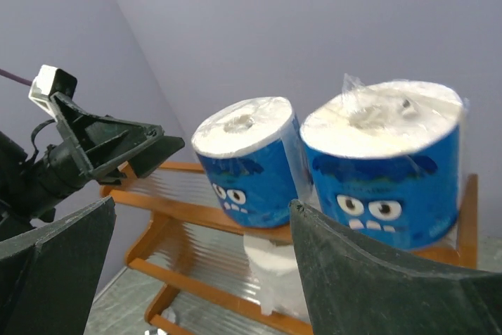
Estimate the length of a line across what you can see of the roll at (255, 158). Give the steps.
Actual size ≈ 14.1 cm
Opposite edges: (232, 105), (284, 222)
Size in pixels = √((284 - 232)² + (222 - 105)²) = 128 px
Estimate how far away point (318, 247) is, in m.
0.106
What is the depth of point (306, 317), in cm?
37.0
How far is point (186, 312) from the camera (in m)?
0.624
